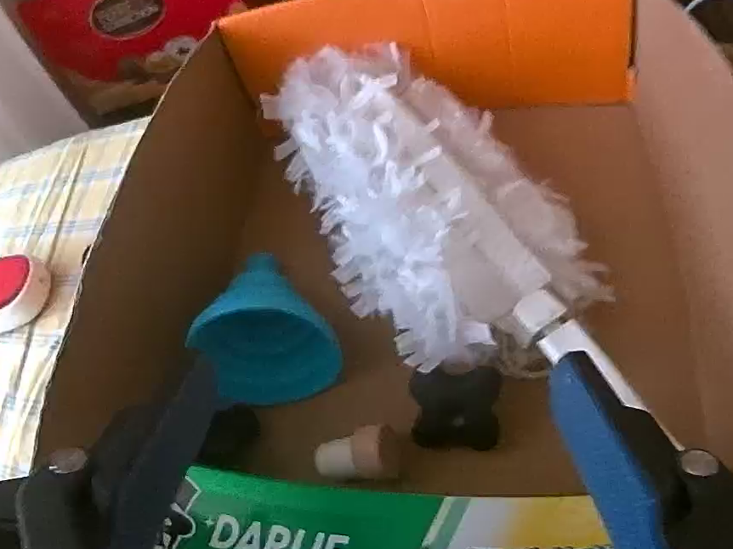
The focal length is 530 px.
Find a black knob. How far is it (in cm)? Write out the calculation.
Location: (454, 409)
Endpoints: (417, 408), (496, 408)
Apparent size = 496 - 417 = 79 px
True size ≈ 3.1 cm
Depth = focal length × true size / apparent size = 530 × 3.1 / 79 = 20.8 cm
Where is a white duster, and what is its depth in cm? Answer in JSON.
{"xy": [429, 228], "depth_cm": 19.9}
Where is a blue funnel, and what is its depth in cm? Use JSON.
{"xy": [268, 351], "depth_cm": 23.4}
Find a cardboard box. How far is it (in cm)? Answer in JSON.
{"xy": [719, 177], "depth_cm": 18.4}
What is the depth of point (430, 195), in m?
0.205
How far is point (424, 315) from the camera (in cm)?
18.9
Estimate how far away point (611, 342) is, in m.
0.212
